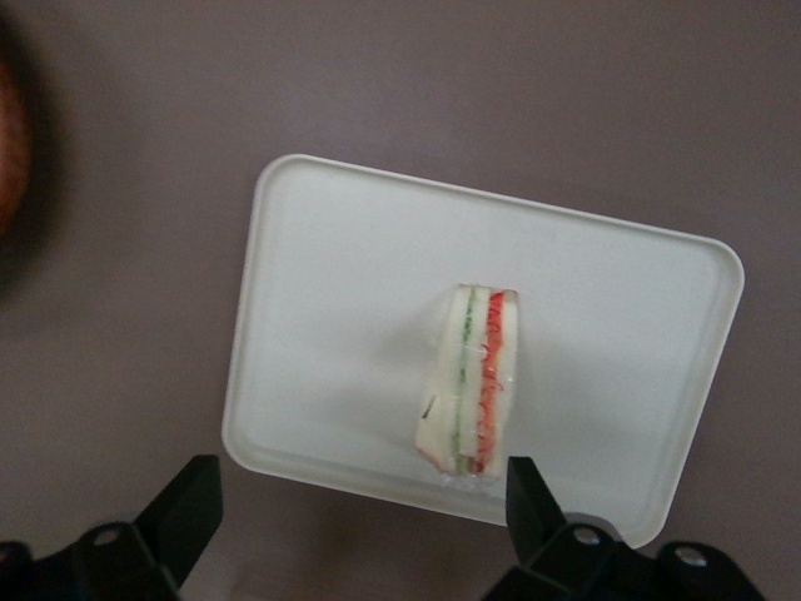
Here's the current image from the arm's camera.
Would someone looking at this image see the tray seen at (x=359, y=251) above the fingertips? Yes
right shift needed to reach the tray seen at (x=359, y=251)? No
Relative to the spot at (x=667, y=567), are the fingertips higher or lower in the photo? Higher
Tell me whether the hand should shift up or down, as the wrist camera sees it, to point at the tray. Up
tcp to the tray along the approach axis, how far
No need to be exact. 23 cm
